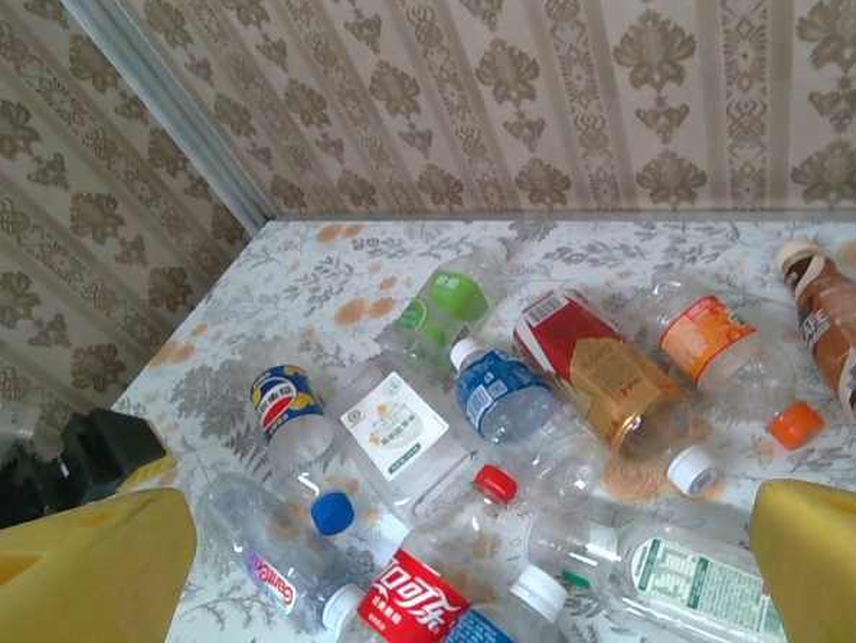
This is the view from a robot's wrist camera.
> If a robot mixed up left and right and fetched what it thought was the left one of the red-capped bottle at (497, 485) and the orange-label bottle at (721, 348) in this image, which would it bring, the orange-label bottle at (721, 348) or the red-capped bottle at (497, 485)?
The orange-label bottle.
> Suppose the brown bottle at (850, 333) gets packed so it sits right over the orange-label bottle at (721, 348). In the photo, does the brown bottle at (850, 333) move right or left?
Left.
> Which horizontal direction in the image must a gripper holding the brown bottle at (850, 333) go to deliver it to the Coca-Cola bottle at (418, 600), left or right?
Left.
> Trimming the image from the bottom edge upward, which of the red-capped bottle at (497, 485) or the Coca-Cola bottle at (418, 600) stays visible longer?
The red-capped bottle.
